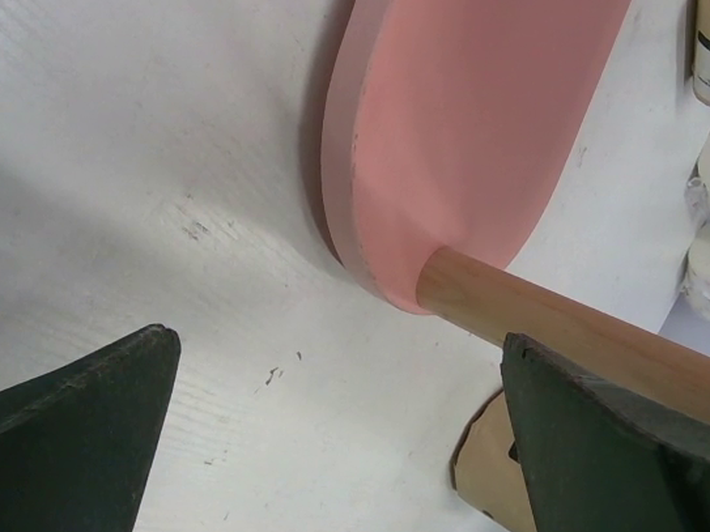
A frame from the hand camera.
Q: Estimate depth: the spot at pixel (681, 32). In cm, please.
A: 46.9
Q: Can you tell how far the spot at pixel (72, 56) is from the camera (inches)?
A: 5.7
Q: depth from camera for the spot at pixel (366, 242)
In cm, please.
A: 21.6
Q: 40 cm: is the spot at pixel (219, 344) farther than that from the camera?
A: no
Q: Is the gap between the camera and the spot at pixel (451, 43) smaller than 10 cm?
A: no
